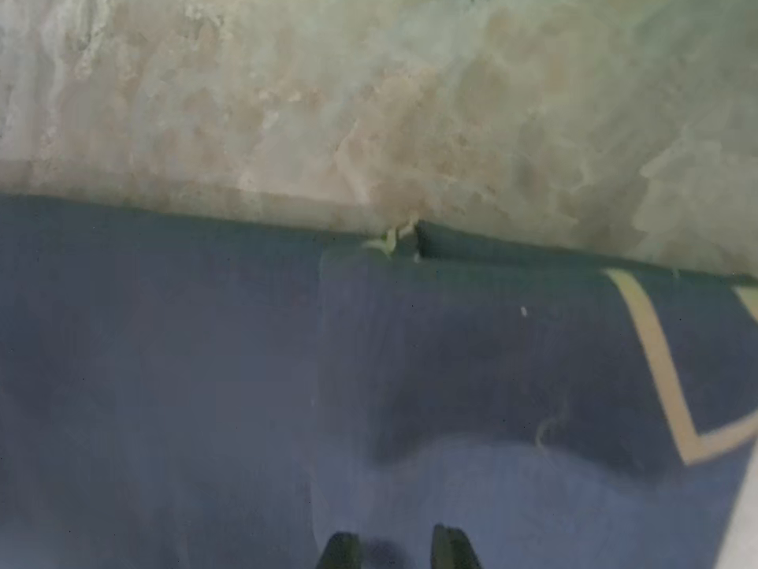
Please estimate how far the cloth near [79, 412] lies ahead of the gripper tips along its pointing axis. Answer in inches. 3.2 in in the pointing direction.
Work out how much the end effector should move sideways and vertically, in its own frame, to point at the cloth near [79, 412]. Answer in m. Move 0.117 m left and 0.049 m down.
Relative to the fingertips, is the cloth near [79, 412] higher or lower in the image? The cloth near [79, 412] is higher in the image.
